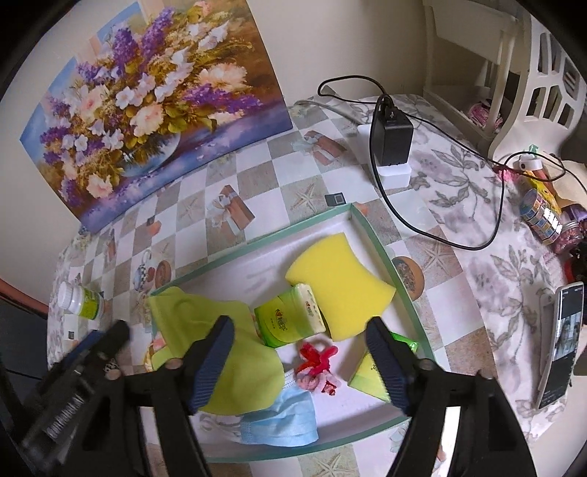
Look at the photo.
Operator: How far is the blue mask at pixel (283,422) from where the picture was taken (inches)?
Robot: 7 in.
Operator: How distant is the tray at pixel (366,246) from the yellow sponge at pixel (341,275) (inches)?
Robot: 2 in.
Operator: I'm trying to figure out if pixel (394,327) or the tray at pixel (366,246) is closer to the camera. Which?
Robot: Pixel (394,327).
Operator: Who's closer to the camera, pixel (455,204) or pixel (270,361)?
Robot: Pixel (270,361).
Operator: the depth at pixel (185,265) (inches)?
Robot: 12 in.
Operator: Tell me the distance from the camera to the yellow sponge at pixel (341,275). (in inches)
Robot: 8 in.
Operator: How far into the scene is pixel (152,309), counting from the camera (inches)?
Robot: 7 in.
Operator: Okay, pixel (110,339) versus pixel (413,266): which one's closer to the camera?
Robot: Pixel (110,339).
